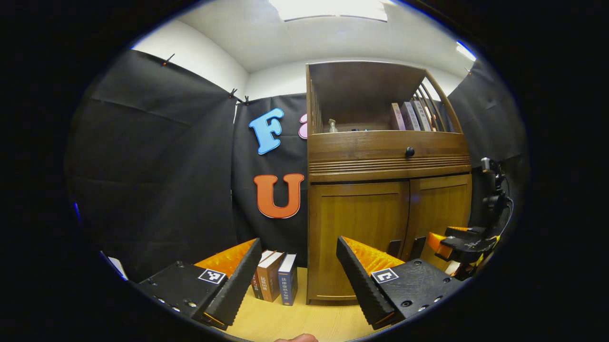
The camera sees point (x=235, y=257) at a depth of 0.09 m.
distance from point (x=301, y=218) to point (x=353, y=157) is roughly 0.57 m
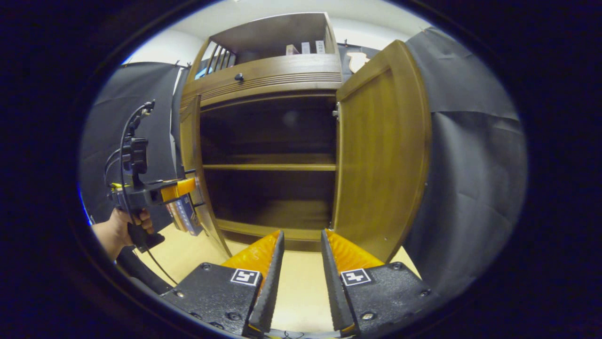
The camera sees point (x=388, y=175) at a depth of 0.15 m.
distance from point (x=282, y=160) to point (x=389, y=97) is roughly 0.39 m
